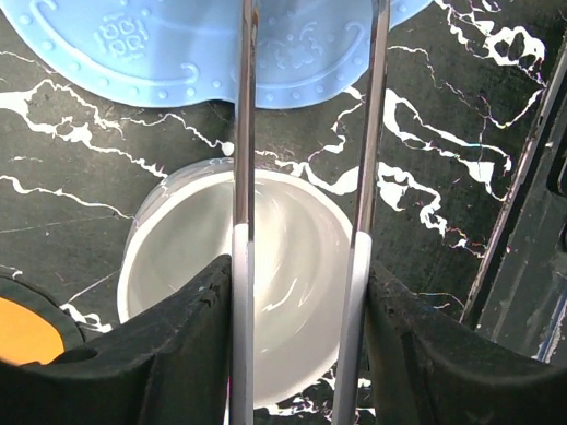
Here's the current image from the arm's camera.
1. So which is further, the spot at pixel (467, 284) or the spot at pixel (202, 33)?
the spot at pixel (467, 284)
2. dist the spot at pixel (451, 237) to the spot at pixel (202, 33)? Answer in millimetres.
185 mm
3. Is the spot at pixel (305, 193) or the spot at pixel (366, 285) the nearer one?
the spot at pixel (366, 285)
